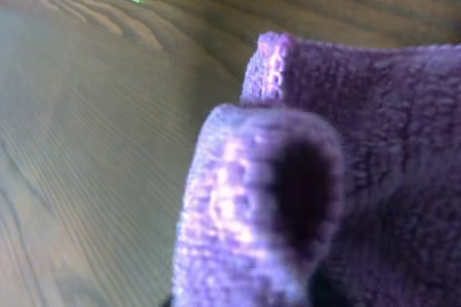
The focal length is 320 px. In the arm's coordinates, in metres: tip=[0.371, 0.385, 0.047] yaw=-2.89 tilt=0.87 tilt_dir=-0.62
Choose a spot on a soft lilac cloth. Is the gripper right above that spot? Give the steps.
Soft lilac cloth: pixel (374, 195)
Spot straight below the gripper: (326, 230)
Gap right in the image: about 0.034 m
Gap up in the image: about 0.016 m
Image right, in the arm's axes = (cos(yaw), sin(yaw)) = (cos(-2.89), sin(-2.89)) = (-0.969, -0.249)
Image up, in the arm's axes = (-sin(yaw), cos(yaw)) = (0.249, -0.969)
Move = gap right * image right + gap up * image up = 0.034 * (-0.969, -0.249) + 0.016 * (0.249, -0.969) = (-0.029, -0.024) m
New position = tip + move = (0.371, 0.385) + (-0.029, -0.024) = (0.342, 0.361) m
Distance to move = sqrt((-0.029)^2 + (-0.024)^2) = 0.038 m
Lined up (within 0.02 m)? 0.038 >= 0.02, so no
